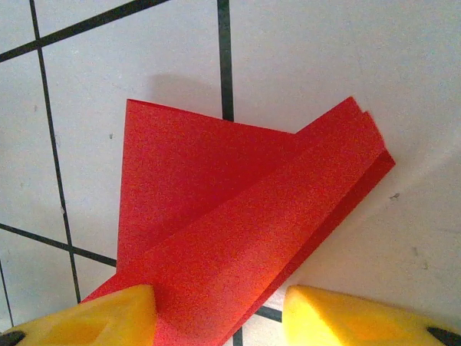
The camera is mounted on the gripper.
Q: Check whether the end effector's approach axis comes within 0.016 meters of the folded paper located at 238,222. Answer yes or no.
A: No.
